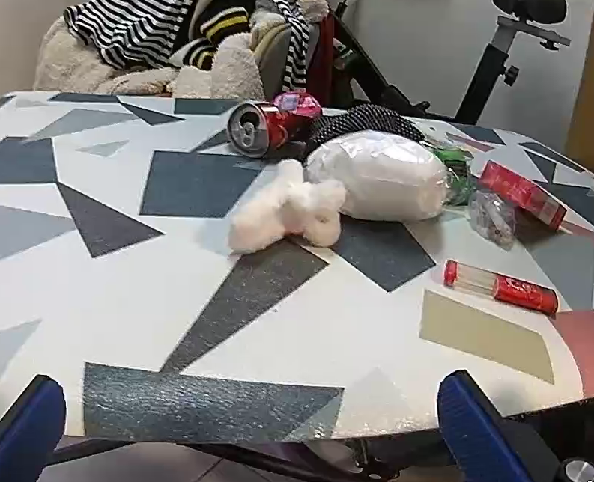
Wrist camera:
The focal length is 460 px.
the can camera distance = 43.3 cm
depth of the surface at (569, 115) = 120.5 cm
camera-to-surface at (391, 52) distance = 147.3 cm
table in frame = true
